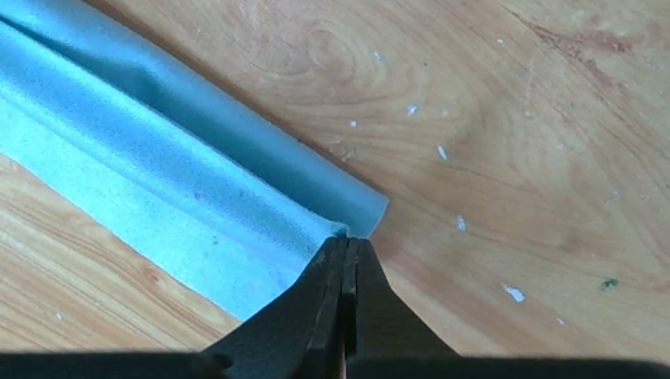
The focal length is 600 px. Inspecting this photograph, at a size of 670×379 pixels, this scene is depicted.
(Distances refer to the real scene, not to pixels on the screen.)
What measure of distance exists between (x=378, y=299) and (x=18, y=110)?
12.8cm

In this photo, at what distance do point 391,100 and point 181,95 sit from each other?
0.055 metres

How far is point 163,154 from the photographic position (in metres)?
0.162

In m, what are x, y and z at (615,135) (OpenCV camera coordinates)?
(0.071, -0.014, 0.146)

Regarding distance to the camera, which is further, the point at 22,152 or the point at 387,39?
the point at 22,152

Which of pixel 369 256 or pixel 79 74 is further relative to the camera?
pixel 79 74

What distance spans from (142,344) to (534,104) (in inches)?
5.80

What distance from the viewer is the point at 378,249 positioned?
17.2cm

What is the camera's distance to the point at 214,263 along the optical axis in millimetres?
182

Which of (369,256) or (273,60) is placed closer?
(369,256)

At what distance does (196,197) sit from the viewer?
0.165m

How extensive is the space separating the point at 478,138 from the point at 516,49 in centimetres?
2.4

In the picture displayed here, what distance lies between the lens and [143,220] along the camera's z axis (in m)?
0.182

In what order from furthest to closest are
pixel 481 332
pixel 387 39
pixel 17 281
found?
pixel 17 281 > pixel 481 332 > pixel 387 39

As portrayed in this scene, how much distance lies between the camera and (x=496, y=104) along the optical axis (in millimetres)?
150

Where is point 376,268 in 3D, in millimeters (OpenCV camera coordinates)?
(9, 16, 121)

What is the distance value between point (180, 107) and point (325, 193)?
45 millimetres

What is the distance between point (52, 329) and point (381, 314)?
0.521ft

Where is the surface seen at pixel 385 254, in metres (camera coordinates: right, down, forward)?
(0.015, 0.019, 0.172)

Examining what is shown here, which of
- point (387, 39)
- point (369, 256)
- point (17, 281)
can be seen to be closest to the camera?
point (369, 256)

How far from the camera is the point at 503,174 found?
0.156 meters

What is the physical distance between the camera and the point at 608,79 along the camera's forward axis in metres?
0.141

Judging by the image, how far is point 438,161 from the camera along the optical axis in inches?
6.24
